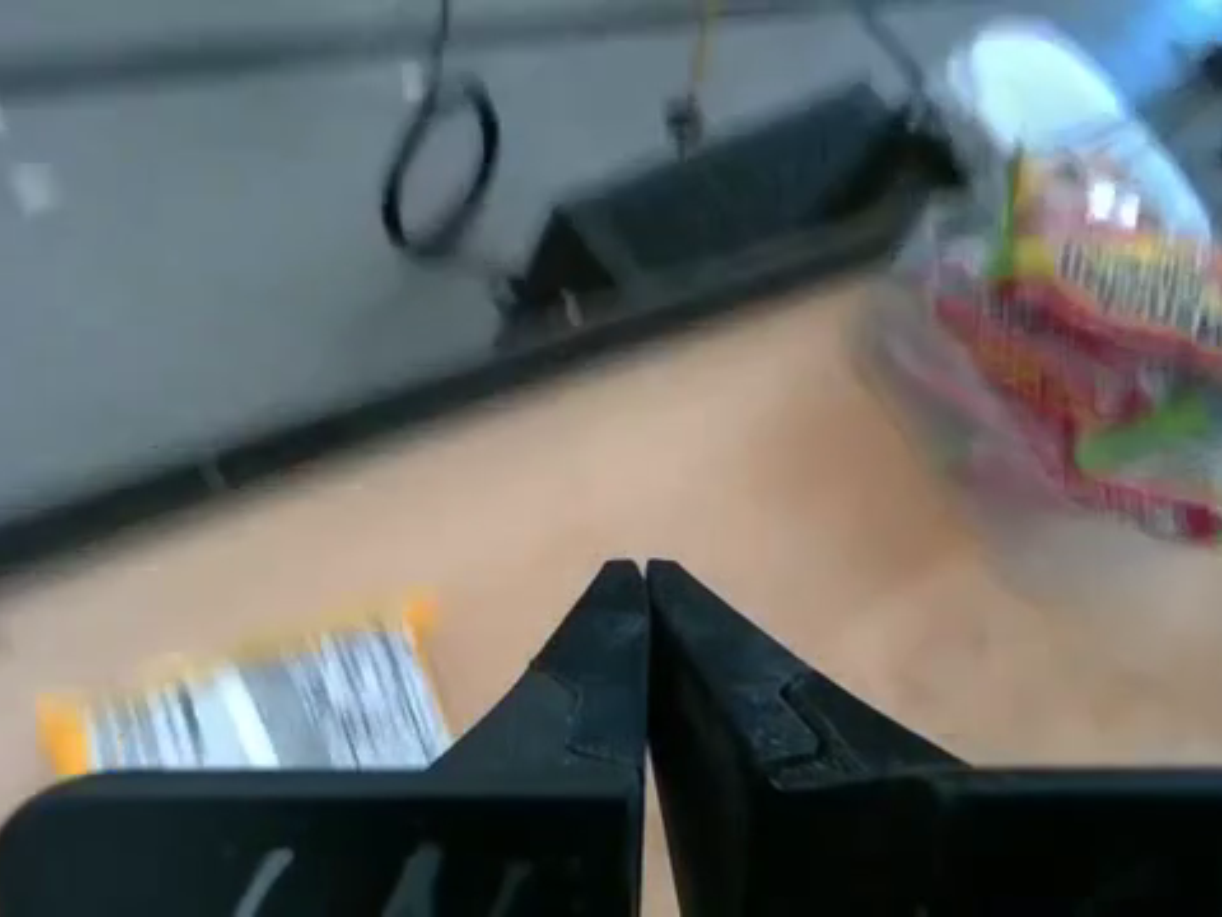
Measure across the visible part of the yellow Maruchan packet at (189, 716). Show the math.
True span ≈ 11.9 cm
Edges: (42, 737), (430, 682)
Span in pixels = √((430 − 42)² + (737 − 682)²) = 392 px
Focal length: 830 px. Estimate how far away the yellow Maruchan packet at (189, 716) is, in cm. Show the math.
Depth = focal length × true span ÷ span in pixels = 830 × 11.9 ÷ 392 = 25.2 cm
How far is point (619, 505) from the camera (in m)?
0.360
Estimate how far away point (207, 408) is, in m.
1.194
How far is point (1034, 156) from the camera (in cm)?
42.4
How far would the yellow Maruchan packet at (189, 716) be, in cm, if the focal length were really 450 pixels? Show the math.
Depth = focal length × true span ÷ span in pixels = 450 × 11.9 ÷ 392 = 13.7 cm
